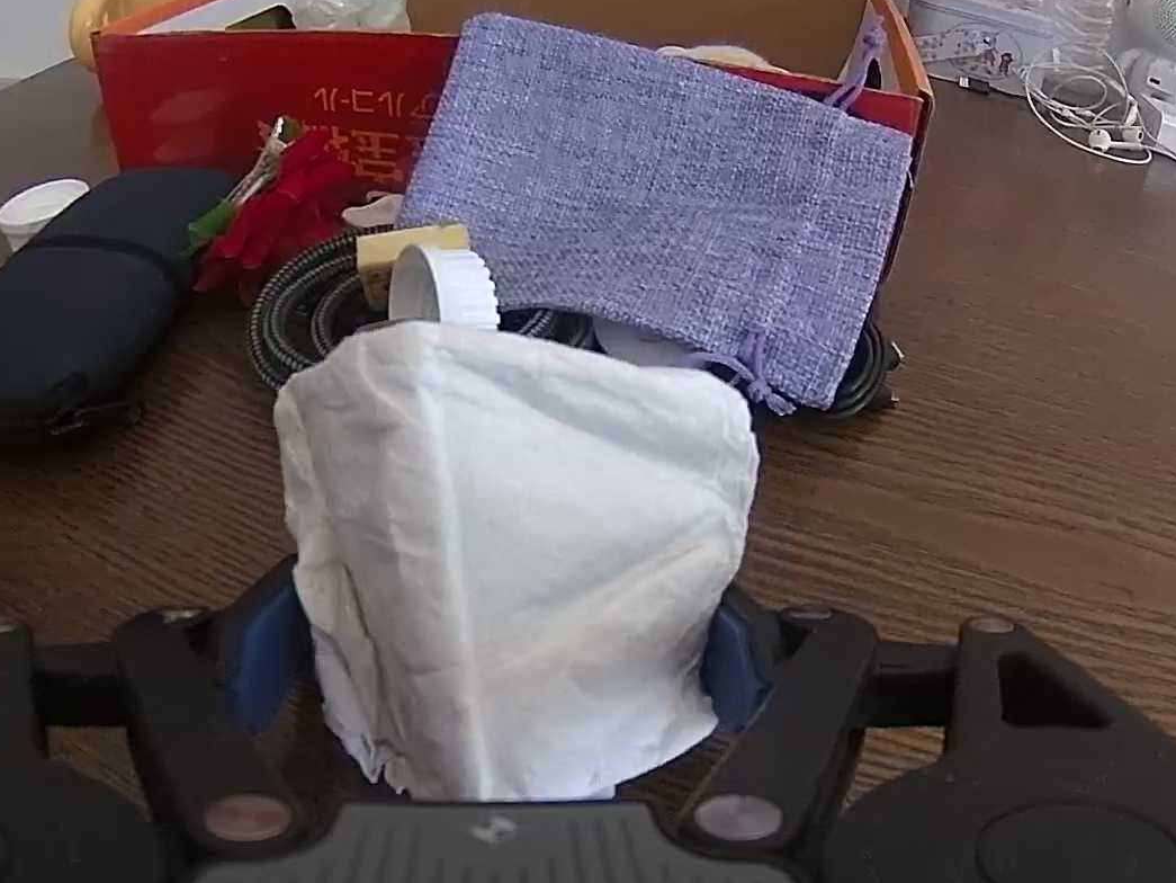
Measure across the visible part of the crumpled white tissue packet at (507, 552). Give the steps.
Physical size ≈ 6.6 cm
Endpoints: (295, 577), (749, 525)
Size in pixels = √((749 − 295)² + (577 − 525)²) = 457 px
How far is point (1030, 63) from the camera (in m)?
0.467
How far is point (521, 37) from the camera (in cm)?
24.8
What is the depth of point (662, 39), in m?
0.453
